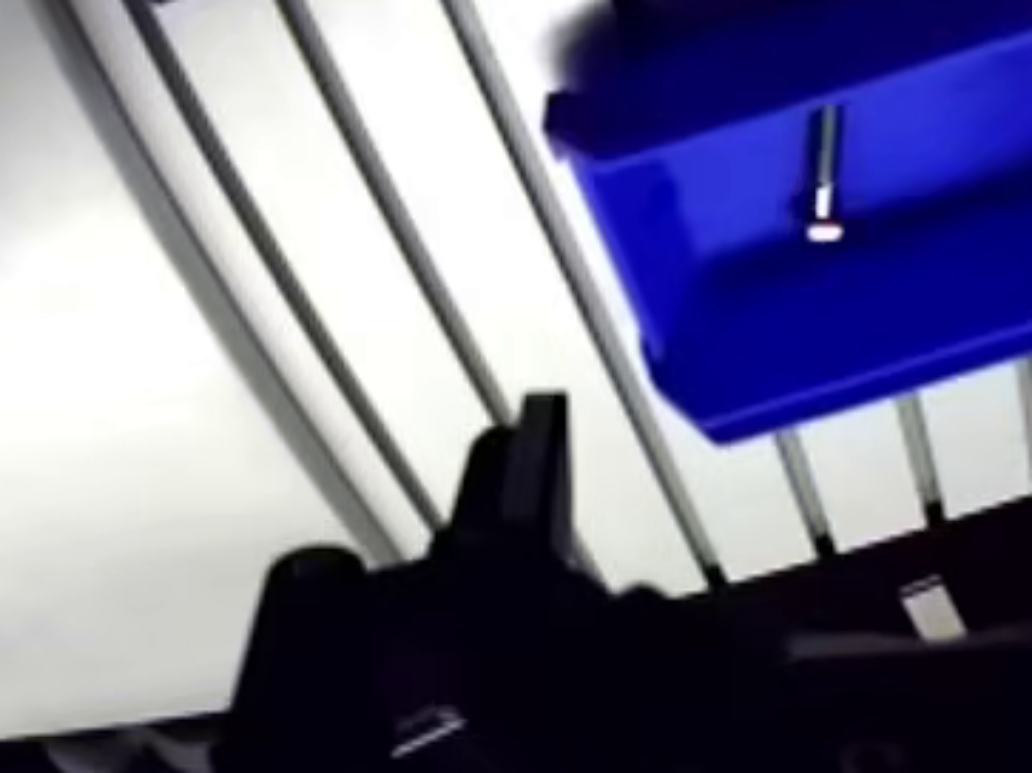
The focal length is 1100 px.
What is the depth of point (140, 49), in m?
0.331
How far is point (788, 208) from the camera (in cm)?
37.0
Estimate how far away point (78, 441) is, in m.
0.403
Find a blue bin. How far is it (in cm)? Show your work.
Position in the image: (985, 325)
Edge pixels: (821, 0), (938, 380)
Size in the image = √((938 − 821)² + (380 − 0)²) = 398 px
Actual size ≈ 11.9 cm
Distance from the camera = focal length × actual size ÷ size in the image = 1100 × 11.9 ÷ 398 = 32.9 cm
